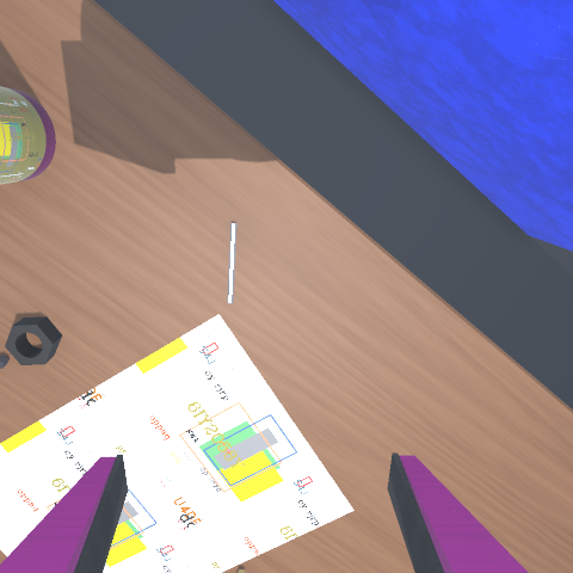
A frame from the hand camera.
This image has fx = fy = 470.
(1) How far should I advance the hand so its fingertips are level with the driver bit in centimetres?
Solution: 21.5 centimetres
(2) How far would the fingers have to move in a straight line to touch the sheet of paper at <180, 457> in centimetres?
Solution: 28.0 centimetres
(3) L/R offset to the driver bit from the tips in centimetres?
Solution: left by 1.6 centimetres
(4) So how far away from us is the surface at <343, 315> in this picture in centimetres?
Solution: 35.2 centimetres
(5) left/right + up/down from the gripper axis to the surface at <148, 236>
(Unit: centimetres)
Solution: left by 7.7 centimetres, up by 0.1 centimetres
